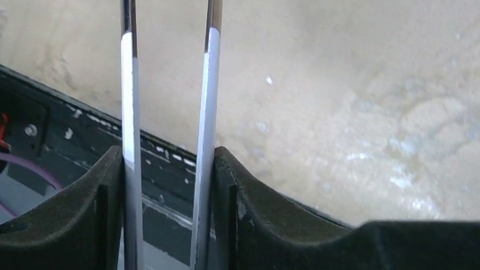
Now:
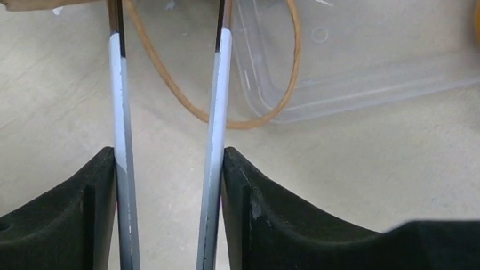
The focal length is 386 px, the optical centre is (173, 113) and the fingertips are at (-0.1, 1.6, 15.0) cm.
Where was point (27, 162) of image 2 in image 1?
[94, 51]
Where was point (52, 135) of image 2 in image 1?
[103, 25]
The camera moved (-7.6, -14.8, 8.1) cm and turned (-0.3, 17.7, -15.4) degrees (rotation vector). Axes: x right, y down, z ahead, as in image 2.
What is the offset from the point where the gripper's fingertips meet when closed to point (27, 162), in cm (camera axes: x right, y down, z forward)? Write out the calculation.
In image 1: (94, 51)
Lens distortion: small
With the camera's turn undone = (94, 51) rotated by (0.3, -17.7, 15.4) degrees = (-19, 4)
Shift in y = 4 - 162 = -158 px
Pixels from centre = 4 - 113 = -109 px
Depth = (focal length * move down - pixels from centre * move ahead) / shift = (386 * (-14.8) - (-109) * 8.1) / (-158) = (-5712.8 - (-882.9)) / (-158) = -4829.9 / (-158) = 30.6 cm
Right of the camera = (x - centre x) * depth / focal length = (27 - 173) * 30.6 / 386 = -11.6 cm
Down from the camera = (y - centre y) * depth / focal length = (162 - 113) * 30.6 / 386 = 3.9 cm
From the fingertips = (right, down, depth) - fingertips = (-11.6, 3.9, 30.6) - (-0.1, 1.6, 15.0) = (-11.5, 2.3, 15.6) cm
Between the fingers? no
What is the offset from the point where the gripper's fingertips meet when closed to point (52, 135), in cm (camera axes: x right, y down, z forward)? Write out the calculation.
In image 1: (103, 25)
Lens distortion: small
With the camera's turn undone = (103, 25) rotated by (0.3, -17.7, 15.4) degrees = (0, -20)
Shift in y = -20 - 135 = -155 px
Pixels from centre = -20 - 113 = -133 px
Depth = (focal length * move down - pixels from centre * move ahead) / shift = (386 * (-14.8) - (-133) * 8.1) / (-155) = (-5712.8 - (-1077.3)) / (-155) = -4635.5 / (-155) = 29.9 cm
Right of the camera = (x - centre x) * depth / focal length = (52 - 173) * 29.9 / 386 = -9.4 cm
Down from the camera = (y - centre y) * depth / focal length = (135 - 113) * 29.9 / 386 = 1.7 cm
From the fingertips = (right, down, depth) - fingertips = (-9.4, 1.7, 29.9) - (-0.1, 1.6, 15.0) = (-9.3, 0.1, 14.9) cm
Between the fingers? no
